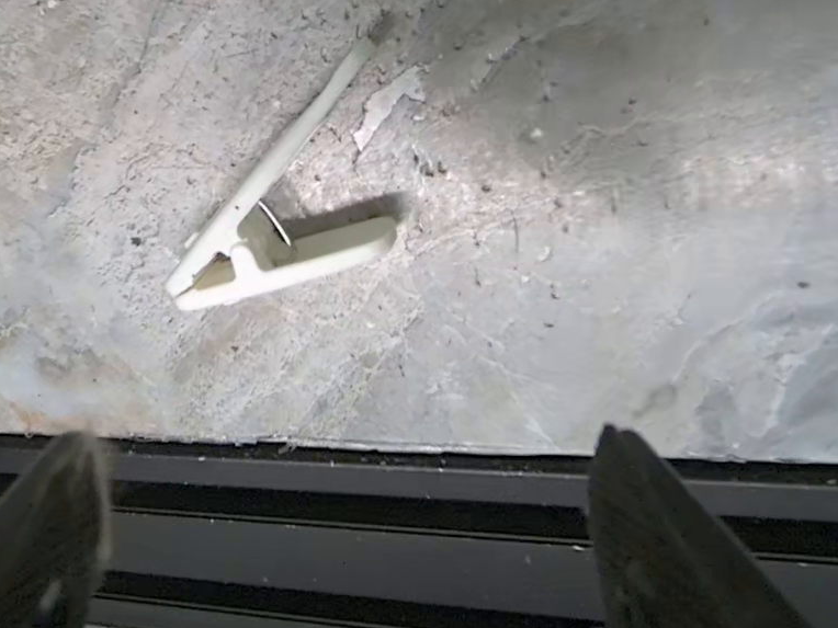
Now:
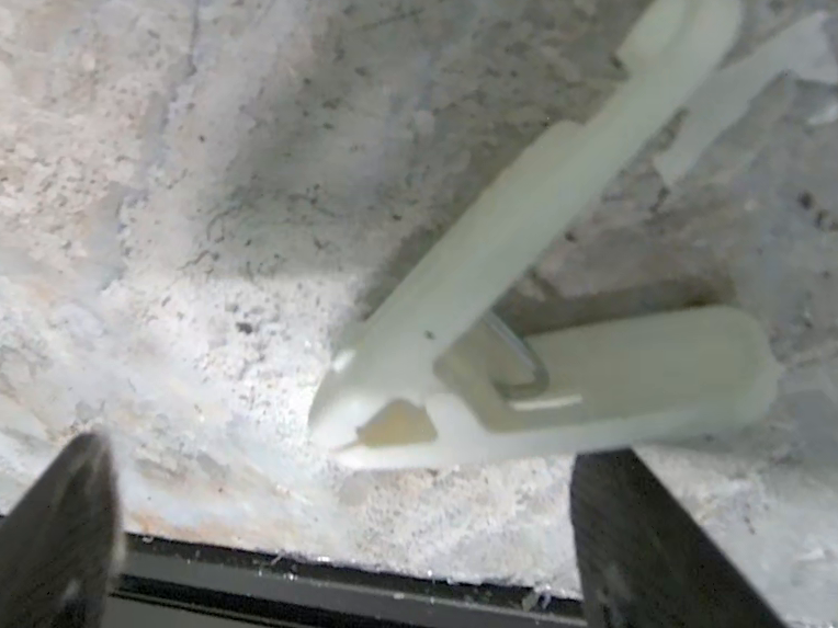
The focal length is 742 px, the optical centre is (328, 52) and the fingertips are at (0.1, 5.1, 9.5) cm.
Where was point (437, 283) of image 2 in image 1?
[245, 187]
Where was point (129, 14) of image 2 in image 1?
[111, 37]
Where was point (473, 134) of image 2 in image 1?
[274, 117]
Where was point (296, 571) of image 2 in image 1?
[135, 449]
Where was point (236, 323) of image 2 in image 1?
[131, 238]
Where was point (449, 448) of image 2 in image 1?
[240, 288]
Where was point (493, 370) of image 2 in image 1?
[269, 247]
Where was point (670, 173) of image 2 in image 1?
[361, 142]
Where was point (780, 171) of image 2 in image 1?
[405, 143]
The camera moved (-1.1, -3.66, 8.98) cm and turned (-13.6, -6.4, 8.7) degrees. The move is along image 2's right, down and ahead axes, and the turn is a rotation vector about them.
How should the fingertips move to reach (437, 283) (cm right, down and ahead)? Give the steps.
Same point in image 1: (245, 187)
Lens distortion: small
Without the rotation = (245, 187) rotated by (13.6, 6.4, -8.7) degrees = (337, 14)
Disparity in y = 14 − 283 = -269 px
Pixels from centre = 14 − 52 = -38 px
Depth = (focal length × move down − pixels from centre × move ahead) / disparity = (742 × (-3.66) − (-38) × 8.98) / (-269) = (-2715.72 − (-341.24)) / (-269) = -2374.48 / (-269) = 8.8 cm
Right of the camera ≈ 1.3 cm
Down from the camera ≈ 2.6 cm
Offset = (right, down, depth) − fingertips = (1.3, 2.6, 8.8) − (0.1, 5.1, 9.5) = (1.2, -2.5, -0.7) cm
If I closed now, would that point be between the fingertips? no
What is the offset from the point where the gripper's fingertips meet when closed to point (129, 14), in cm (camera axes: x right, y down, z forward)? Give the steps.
Same point in image 1: (111, 37)
Lens distortion: small
Without the rotation = (111, 37) rotated by (13.6, 6.4, -8.7) degrees = (181, -113)
Disparity in y = -113 − 14 = -127 px
Pixels from centre = -113 − 52 = -165 px
Depth = (focal length × move down − pixels from centre × move ahead) / disparity = (742 × (-3.66) − (-165) × 8.98) / (-127) = (-2715.72 − (-1481.7)) / (-127) = -1234.02 / (-127) = 9.7 cm
Right of the camera = (x − centre x) × depth / focal length = (129 − 328) × 9.7 / 742 = -2.6 cm
Down from the camera = (y − centre y) × depth / focal length = (14 − 52) × 9.7 / 742 = -0.5 cm
Offset = (right, down, depth) − fingertips = (-2.6, -0.5, 9.7) − (0.1, 5.1, 9.5) = (-2.7, -5.6, 0.2) cm
If I closed now, would that point be between the fingertips? no
